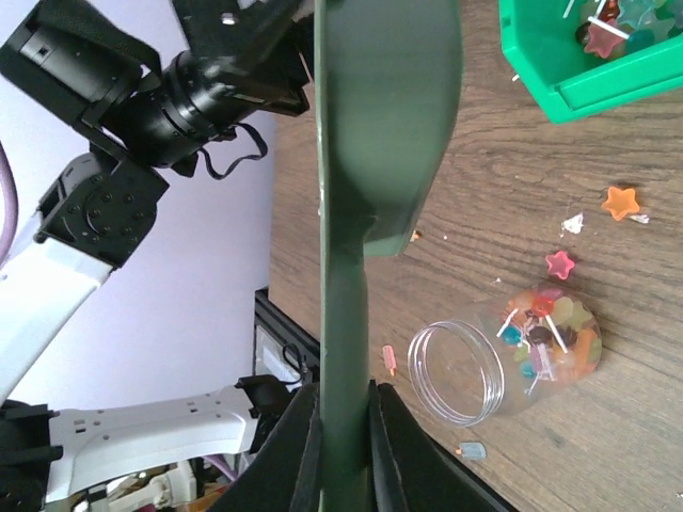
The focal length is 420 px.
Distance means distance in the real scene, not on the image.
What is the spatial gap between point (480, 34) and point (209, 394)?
45.5 cm

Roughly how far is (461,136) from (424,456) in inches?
14.03

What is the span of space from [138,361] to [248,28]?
2.181 feet

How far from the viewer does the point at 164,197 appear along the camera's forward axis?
66.2 centimetres

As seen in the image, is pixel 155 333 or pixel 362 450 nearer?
pixel 362 450

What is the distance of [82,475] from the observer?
0.374m

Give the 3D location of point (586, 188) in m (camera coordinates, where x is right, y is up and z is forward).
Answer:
(0.174, 0.048, 0.291)

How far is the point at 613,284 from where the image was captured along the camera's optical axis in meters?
0.284

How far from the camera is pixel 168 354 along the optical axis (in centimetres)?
74.9

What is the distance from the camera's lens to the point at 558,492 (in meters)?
0.332

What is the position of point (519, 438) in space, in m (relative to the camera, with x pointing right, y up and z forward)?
(0.155, -0.158, 0.357)

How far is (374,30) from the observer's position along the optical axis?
76mm

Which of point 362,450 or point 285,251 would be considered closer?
point 362,450

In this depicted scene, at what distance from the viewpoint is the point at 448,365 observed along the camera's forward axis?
0.247 m

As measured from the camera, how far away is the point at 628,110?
0.266 metres

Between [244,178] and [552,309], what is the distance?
0.565 m

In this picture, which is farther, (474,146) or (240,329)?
(240,329)
